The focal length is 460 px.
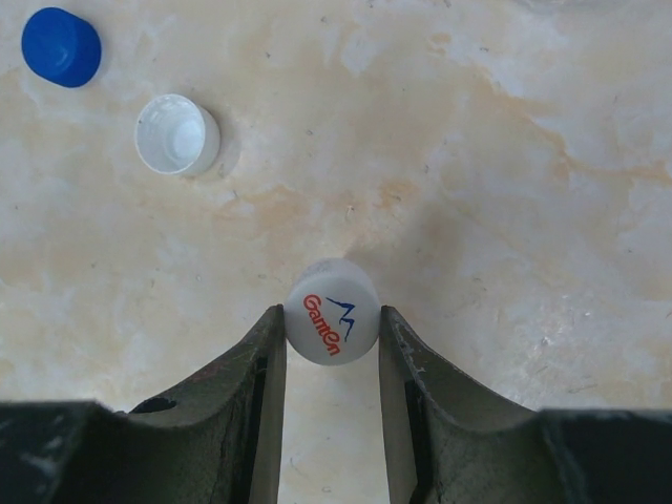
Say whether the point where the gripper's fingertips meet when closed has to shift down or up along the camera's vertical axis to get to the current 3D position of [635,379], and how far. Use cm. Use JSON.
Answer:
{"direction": "down", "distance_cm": 2.4}

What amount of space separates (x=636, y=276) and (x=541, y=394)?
0.054 metres

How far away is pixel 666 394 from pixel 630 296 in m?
0.036

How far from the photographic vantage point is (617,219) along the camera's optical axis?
155mm

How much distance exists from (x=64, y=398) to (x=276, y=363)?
0.510 ft

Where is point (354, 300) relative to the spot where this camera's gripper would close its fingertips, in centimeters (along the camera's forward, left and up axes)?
(-1.1, -0.6, 0.7)

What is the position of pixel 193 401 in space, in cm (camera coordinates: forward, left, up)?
(7.6, 2.4, -2.5)

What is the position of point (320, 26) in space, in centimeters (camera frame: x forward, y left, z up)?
(17.7, 0.6, 8.8)

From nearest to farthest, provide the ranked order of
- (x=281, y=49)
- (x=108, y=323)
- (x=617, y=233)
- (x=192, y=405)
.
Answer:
(x=192, y=405) < (x=617, y=233) < (x=281, y=49) < (x=108, y=323)

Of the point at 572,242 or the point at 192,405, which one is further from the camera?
the point at 572,242

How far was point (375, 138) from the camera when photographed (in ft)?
0.571

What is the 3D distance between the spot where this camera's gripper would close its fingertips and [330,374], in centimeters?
4.4

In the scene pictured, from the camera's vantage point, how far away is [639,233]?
0.154m

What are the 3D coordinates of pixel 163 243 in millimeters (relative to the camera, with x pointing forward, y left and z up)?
(198, 75, 4)

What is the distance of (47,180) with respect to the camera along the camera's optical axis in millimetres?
210

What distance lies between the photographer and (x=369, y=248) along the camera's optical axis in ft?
0.579

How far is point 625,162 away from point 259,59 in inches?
5.59

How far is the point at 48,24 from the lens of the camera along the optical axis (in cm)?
19.0

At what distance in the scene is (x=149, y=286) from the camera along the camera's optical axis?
20.0 centimetres

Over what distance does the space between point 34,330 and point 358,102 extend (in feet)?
0.602

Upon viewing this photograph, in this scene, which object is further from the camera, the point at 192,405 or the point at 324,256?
the point at 324,256

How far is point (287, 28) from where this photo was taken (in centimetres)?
18.0

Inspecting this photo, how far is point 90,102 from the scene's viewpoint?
0.665 ft

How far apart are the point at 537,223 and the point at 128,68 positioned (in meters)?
0.180

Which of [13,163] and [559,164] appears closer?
[559,164]

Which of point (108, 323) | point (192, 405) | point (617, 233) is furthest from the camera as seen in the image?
point (108, 323)

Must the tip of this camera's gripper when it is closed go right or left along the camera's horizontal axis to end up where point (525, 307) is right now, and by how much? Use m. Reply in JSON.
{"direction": "right", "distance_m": 0.069}
